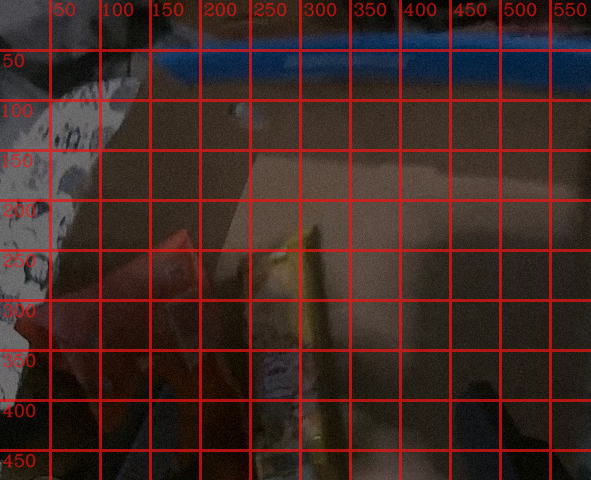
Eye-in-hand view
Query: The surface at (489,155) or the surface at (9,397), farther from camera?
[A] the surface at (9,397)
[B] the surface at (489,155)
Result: A
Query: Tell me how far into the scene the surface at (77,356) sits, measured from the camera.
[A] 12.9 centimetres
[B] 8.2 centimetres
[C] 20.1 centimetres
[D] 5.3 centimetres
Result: C
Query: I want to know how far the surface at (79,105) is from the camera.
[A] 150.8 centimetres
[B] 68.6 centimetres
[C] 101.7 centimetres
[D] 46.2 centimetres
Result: D
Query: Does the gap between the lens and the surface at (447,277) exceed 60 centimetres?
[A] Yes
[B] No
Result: B
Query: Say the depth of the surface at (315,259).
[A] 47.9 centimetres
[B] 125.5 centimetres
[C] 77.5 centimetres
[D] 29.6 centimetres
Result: D
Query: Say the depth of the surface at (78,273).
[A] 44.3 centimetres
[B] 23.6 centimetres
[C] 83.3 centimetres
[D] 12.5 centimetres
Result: B
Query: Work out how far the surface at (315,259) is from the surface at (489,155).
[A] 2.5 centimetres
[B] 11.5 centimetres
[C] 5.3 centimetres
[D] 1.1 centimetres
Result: B
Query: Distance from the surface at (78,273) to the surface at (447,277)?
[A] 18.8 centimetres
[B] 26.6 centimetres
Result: A
